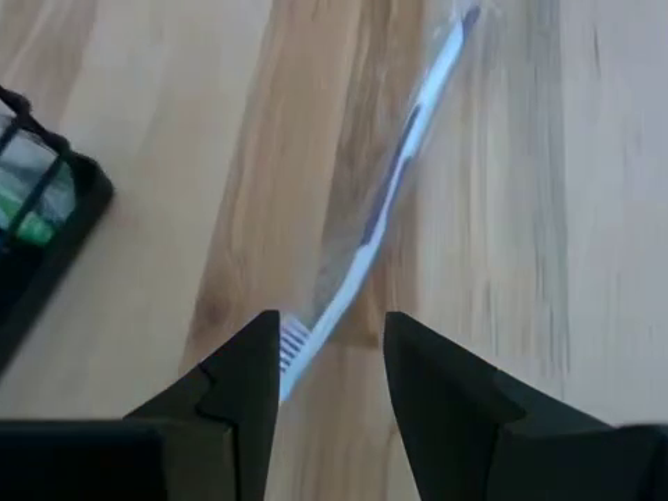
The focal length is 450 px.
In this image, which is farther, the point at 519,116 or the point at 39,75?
the point at 39,75

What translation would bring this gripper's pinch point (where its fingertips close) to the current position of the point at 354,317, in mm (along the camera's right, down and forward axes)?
(7, 6, 55)

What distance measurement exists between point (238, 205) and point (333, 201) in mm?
39

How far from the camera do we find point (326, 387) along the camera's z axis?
0.512 feet

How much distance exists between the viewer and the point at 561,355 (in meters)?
0.157

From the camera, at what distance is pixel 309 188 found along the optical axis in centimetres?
18.4

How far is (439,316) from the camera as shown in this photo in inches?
6.44

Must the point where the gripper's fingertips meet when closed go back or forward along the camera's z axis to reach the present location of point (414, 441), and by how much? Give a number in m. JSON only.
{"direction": "back", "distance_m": 0.022}

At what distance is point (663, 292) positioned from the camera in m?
0.164

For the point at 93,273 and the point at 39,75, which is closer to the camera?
the point at 93,273

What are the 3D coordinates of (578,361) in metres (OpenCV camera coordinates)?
(0.080, 0.036, 0.157)

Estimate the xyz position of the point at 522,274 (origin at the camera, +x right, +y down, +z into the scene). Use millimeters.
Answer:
(67, 9, 168)

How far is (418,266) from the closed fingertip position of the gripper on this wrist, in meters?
0.069

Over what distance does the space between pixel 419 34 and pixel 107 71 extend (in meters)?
0.150

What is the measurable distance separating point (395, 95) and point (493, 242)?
7.6 cm

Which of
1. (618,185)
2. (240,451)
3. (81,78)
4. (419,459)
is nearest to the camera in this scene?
(240,451)

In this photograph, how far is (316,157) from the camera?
18.9 cm

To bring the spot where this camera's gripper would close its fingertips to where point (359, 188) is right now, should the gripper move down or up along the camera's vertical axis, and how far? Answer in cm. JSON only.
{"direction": "up", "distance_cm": 4.3}

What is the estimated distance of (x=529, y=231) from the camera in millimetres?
174

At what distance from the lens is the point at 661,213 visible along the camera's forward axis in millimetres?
174

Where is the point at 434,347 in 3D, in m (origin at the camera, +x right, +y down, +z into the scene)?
(0.019, 0.018, 0.086)

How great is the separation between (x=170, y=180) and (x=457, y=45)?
0.140m

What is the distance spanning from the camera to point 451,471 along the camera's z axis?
2.86 inches

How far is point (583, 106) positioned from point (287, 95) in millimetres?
122

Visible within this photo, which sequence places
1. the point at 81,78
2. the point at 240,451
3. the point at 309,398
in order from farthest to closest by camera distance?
the point at 81,78, the point at 309,398, the point at 240,451

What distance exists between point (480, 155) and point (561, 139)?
3.2 centimetres
